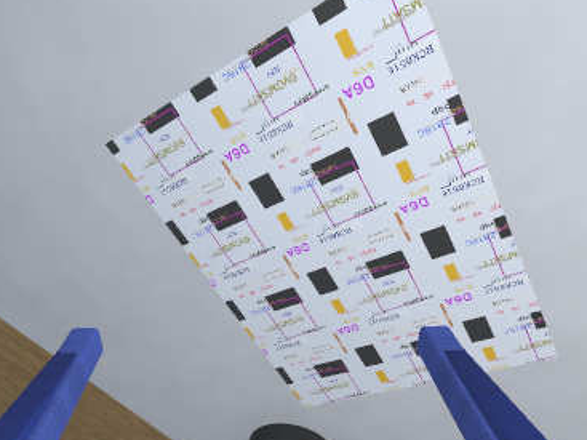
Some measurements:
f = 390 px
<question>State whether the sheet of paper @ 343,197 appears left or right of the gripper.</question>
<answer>right</answer>
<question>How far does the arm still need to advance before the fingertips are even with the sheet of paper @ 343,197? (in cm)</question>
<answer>16.2</answer>
